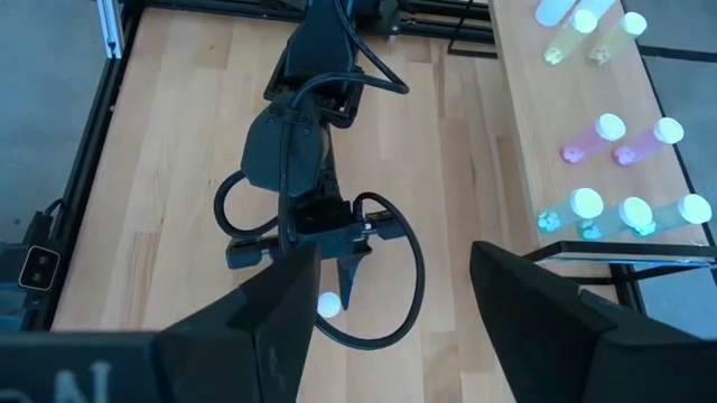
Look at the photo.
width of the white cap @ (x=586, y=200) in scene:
2.8 centimeters
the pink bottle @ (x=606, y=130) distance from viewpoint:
34.6 centimeters
